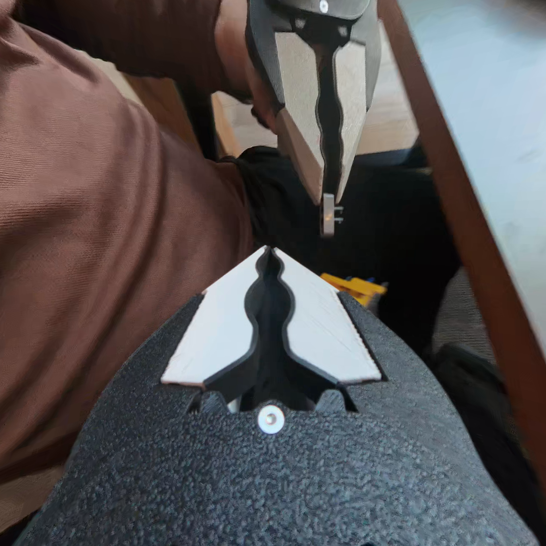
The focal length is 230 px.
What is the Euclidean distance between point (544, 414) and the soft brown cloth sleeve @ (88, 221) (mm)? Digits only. 242
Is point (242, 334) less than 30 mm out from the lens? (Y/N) N
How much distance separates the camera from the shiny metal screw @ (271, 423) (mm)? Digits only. 54
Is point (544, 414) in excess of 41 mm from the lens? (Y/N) Y
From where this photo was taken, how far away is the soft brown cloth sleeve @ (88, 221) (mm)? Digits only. 126
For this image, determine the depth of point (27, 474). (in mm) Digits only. 186
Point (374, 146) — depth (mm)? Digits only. 1007
